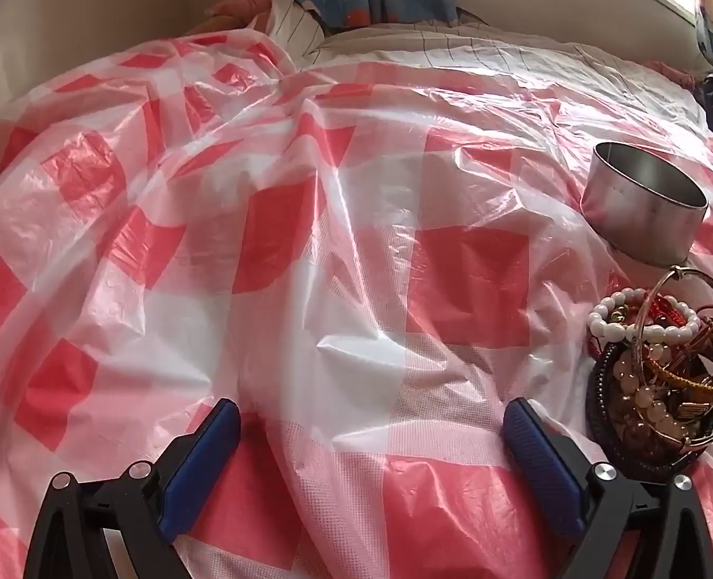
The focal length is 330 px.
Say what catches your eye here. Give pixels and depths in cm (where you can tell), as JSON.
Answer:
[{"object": "red-and-white checked plastic sheet", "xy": [318, 283], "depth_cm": 12.1}, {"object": "round metal tin", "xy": [644, 208]}]

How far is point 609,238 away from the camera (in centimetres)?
16.1

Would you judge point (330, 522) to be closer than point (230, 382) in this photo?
Yes

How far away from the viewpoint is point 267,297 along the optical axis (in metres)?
0.14

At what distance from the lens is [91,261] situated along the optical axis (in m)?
0.15

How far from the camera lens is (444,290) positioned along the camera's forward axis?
13.6cm

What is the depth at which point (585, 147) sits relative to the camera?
253mm

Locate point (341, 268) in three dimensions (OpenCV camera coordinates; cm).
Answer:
(-0.6, -0.8, 13.0)

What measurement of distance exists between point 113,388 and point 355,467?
0.396 ft

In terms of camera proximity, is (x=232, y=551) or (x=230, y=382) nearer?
(x=232, y=551)

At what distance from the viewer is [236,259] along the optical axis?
0.16m

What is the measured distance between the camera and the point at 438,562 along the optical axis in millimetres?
60

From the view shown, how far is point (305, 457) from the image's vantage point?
8.2 centimetres

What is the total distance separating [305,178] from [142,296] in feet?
0.36

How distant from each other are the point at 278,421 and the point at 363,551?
0.149 ft

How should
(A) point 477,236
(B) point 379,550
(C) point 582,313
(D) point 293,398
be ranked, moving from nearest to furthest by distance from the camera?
(B) point 379,550 < (D) point 293,398 < (C) point 582,313 < (A) point 477,236

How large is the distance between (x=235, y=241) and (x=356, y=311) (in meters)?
0.08

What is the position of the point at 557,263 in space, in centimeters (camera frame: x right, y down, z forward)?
(9.4, -1.4, 13.3)
